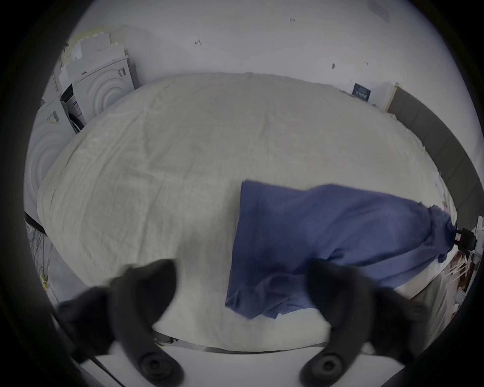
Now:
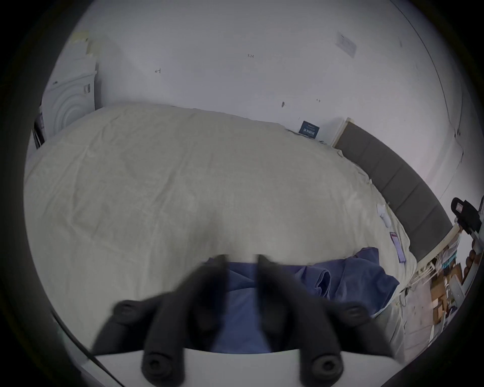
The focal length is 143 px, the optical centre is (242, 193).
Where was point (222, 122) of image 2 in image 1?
[282, 81]
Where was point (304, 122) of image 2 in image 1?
[356, 85]
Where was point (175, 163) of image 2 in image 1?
[262, 108]
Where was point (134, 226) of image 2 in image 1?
[244, 159]
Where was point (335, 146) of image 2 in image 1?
[388, 110]
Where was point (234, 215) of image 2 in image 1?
[338, 153]
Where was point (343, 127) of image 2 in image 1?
[393, 91]
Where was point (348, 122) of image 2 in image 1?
[397, 87]
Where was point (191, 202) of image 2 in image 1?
[297, 139]
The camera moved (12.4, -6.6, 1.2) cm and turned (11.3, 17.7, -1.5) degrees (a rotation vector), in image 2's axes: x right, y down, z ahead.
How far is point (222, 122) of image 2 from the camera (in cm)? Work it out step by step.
Same point in image 1: (282, 81)
Lens distortion: too large to triangulate
Estimated depth ≈ 68.0 cm
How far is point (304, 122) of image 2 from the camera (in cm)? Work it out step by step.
Same point in image 1: (356, 85)
Lens distortion: too large to triangulate
Estimated depth ≈ 102.3 cm
